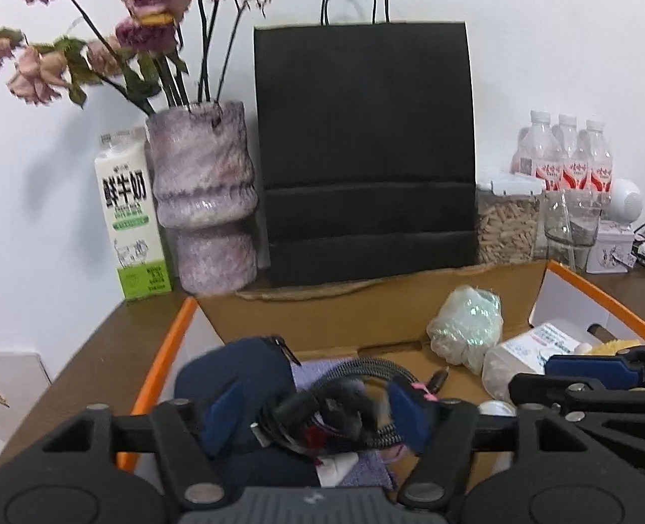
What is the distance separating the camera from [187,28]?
442 mm

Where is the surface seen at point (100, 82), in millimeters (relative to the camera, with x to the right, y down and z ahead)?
(-258, -218, 348)

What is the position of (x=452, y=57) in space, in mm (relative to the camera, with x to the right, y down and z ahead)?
(151, -242, 375)

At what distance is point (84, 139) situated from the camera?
0.507 meters

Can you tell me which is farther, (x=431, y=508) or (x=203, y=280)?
(x=203, y=280)

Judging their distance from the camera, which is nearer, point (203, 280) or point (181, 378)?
point (181, 378)

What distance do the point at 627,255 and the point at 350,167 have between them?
0.447 metres

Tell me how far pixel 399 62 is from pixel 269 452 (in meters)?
0.412

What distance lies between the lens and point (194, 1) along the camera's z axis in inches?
16.98

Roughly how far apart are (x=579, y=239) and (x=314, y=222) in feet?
1.213

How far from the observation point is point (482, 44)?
1.538 feet

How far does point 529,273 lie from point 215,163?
357mm

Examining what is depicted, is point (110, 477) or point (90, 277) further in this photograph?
point (90, 277)

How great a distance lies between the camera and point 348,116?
0.410 meters

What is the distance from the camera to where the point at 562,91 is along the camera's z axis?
0.487 meters

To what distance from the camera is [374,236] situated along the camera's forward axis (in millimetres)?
453

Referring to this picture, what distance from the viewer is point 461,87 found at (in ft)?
1.264

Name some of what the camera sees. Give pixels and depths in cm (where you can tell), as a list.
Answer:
- navy pouch (239, 373)
- coiled braided cable (354, 383)
- milk carton (131, 212): 45.2 cm
- purple cloth (369, 473): 18.9 cm
- black paper bag (364, 152): 42.4 cm
- open cardboard box (319, 317): 31.2 cm
